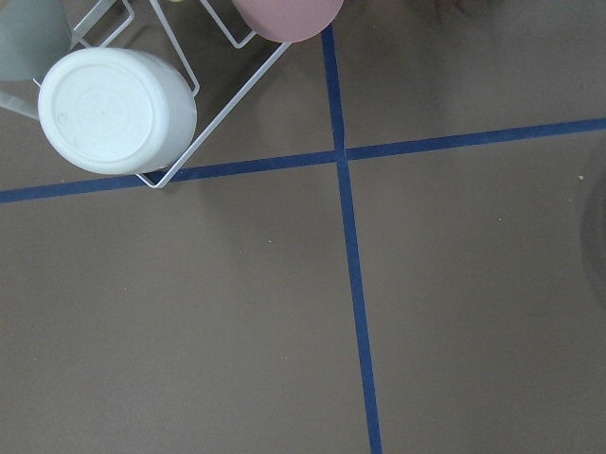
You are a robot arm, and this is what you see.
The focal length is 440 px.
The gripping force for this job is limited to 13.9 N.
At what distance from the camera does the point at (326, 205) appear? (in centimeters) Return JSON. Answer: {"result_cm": 36.4}
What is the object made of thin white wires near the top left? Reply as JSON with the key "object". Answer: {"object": "wire rack"}
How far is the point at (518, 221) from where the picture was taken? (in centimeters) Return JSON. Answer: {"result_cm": 36.7}
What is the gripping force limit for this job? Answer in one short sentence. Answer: The gripping force limit is 13.9 N.
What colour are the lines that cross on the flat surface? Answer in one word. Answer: Blue
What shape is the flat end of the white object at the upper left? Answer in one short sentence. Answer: The flat end of the white object is round.
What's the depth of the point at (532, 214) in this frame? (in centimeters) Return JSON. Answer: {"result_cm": 36.7}
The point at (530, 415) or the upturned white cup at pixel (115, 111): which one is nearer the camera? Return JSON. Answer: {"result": "upturned white cup at pixel (115, 111)"}
